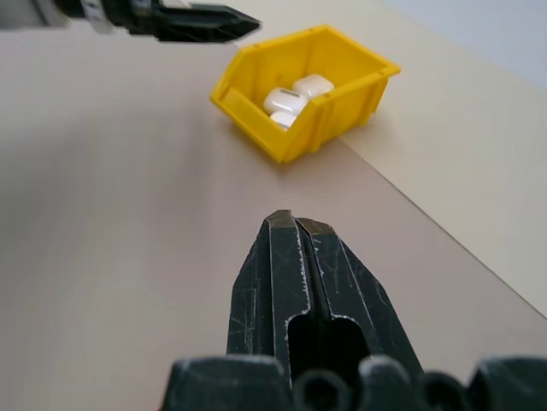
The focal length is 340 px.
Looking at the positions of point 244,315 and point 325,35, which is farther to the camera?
point 325,35

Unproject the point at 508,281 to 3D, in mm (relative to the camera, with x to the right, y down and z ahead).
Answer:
(213, 68, 294)

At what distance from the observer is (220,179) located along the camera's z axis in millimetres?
320

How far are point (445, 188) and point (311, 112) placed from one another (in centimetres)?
17.6

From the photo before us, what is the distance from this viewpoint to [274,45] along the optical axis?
1.189 ft

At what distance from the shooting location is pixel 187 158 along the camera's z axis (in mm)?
331

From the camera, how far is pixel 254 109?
1.084 ft

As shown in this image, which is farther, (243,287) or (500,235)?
(500,235)

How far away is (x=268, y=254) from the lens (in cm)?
7.1

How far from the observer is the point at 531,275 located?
301mm

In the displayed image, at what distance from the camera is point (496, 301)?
0.278 m

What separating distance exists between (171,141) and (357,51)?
234 millimetres

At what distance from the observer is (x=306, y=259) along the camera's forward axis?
0.228 feet

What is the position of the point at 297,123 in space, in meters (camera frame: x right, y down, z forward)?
(0.027, -0.073, 0.305)

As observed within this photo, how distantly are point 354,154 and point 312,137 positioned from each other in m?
0.064

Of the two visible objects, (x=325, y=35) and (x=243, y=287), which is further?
(x=325, y=35)

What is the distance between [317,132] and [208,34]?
0.432ft

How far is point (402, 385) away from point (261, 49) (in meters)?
0.358

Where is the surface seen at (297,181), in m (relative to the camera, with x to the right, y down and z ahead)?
(0.029, -0.022, 0.331)

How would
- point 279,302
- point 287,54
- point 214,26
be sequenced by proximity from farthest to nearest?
point 287,54 > point 214,26 > point 279,302

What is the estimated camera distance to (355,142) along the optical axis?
0.382 meters

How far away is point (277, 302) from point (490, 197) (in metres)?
0.388

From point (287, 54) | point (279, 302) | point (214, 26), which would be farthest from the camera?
point (287, 54)
